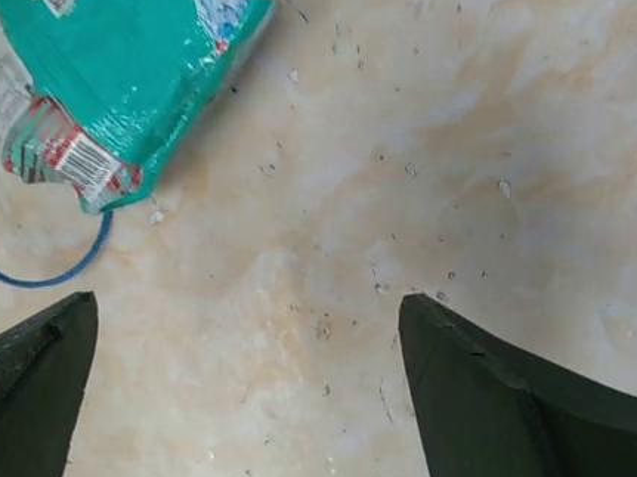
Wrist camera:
Q1. Looking at this photo, what's the depth of pixel (x=563, y=449) (m)? Round it.
A1. ~0.07 m

Q2. I want the one farther from the camera, pixel (x=314, y=139) or pixel (x=586, y=197).
A2. Pixel (x=314, y=139)

Q3. Estimate the distance from the camera to pixel (x=262, y=200). I need it in m. Round it.
A3. ~0.22 m

Q4. Looking at this photo, what's the depth of pixel (x=543, y=406) (m)? Round it.
A4. ~0.08 m

Q5. How far does the camera sit from pixel (x=430, y=281) (m)? Round it.
A5. ~0.19 m

